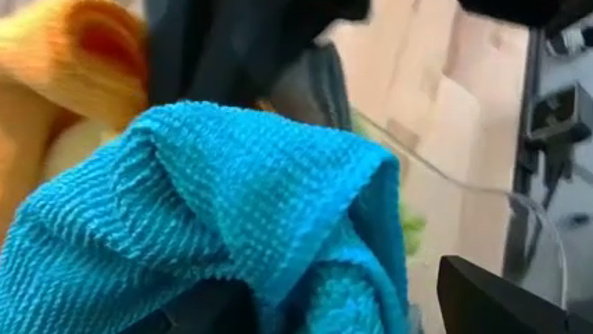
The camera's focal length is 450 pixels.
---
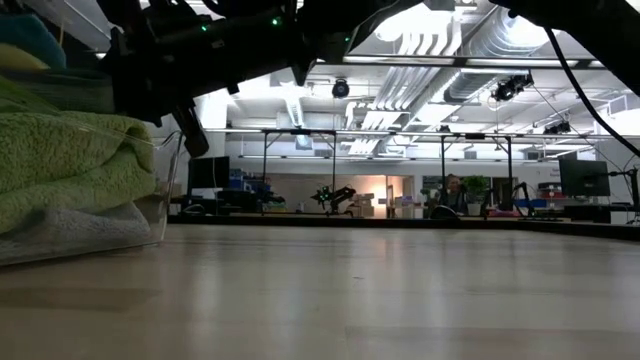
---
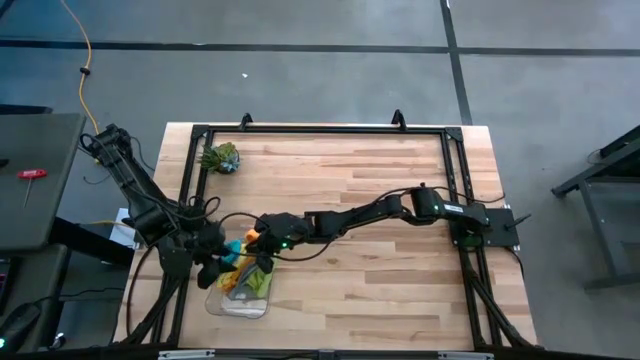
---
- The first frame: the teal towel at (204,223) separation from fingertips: 4.0 cm.
